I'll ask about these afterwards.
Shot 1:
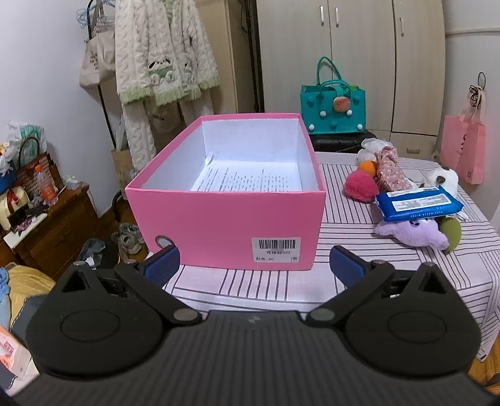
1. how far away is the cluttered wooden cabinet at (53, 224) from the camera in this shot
65.8 centimetres
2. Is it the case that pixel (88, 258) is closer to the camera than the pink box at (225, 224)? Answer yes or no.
No
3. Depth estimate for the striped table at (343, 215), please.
33.9 centimetres
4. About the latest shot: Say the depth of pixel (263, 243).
23.5 centimetres
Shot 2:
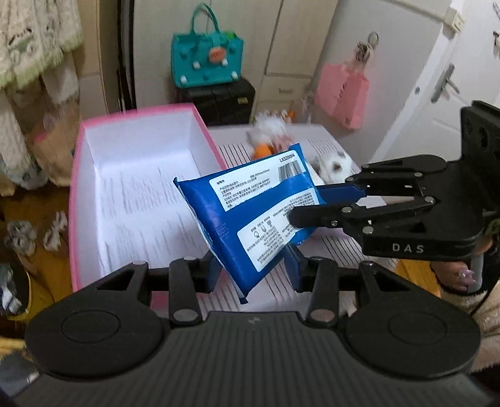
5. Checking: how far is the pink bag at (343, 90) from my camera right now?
101.5 centimetres
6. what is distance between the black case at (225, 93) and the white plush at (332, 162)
67.9 centimetres
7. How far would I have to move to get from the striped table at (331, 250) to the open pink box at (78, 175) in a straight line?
41.3 centimetres
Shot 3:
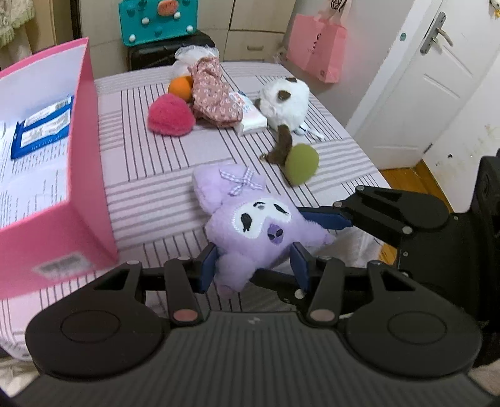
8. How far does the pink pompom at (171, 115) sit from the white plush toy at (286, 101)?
14.8 centimetres
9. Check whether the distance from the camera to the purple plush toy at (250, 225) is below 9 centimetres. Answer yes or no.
No
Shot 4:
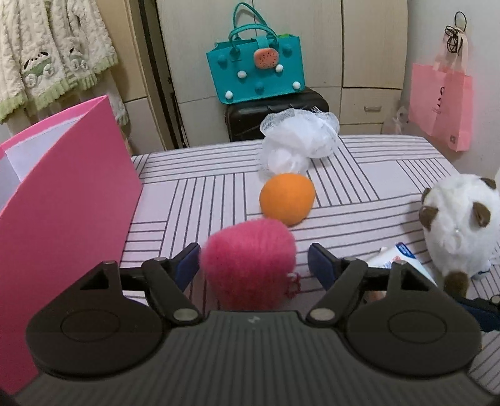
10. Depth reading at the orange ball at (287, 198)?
16.8 centimetres
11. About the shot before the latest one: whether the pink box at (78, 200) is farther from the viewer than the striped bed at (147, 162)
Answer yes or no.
No
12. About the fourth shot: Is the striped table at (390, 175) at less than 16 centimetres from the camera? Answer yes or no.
No
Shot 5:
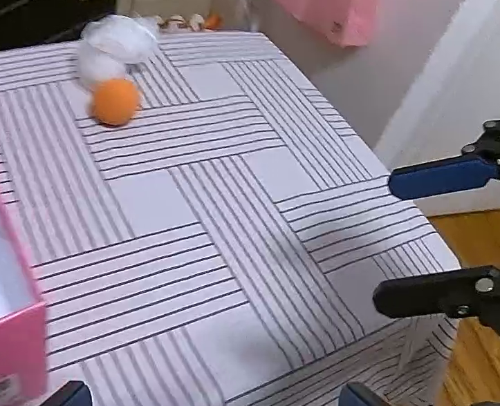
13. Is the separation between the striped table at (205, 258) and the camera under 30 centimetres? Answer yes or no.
No
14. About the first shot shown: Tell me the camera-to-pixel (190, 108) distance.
117.9 centimetres
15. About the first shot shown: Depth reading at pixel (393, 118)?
104.8 centimetres
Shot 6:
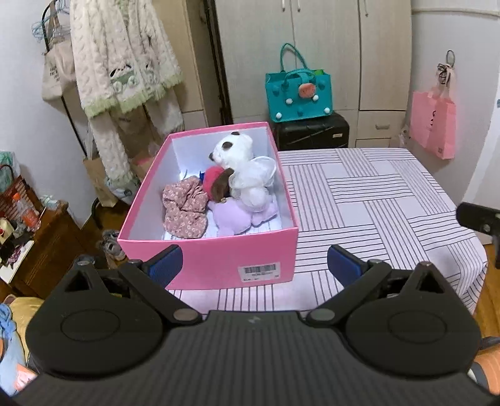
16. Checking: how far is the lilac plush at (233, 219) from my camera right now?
35.7 centimetres
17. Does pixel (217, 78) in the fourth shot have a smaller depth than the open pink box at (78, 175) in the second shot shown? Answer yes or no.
No
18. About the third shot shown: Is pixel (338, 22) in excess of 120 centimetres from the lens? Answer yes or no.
No
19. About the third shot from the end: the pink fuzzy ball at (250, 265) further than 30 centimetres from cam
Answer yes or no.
No
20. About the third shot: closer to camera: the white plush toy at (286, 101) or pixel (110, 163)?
Pixel (110, 163)
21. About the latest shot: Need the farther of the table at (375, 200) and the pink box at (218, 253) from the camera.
The table
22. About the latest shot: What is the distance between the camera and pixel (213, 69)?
125.6 centimetres
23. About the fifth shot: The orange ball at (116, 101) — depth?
41.9 centimetres
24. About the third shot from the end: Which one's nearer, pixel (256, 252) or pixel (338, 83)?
Pixel (256, 252)
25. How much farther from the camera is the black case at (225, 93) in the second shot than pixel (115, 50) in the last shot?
27.2 centimetres
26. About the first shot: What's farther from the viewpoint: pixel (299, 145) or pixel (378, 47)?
Pixel (378, 47)
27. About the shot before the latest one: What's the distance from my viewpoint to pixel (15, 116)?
41.4 centimetres
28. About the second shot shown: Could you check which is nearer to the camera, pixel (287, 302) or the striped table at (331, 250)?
Pixel (287, 302)
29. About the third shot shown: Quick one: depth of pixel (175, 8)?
60.3 centimetres
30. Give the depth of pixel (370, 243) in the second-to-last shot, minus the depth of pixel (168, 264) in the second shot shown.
14.3 centimetres
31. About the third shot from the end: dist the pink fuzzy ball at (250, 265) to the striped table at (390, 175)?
19.1 centimetres
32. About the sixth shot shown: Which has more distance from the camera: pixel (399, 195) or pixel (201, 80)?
Pixel (201, 80)
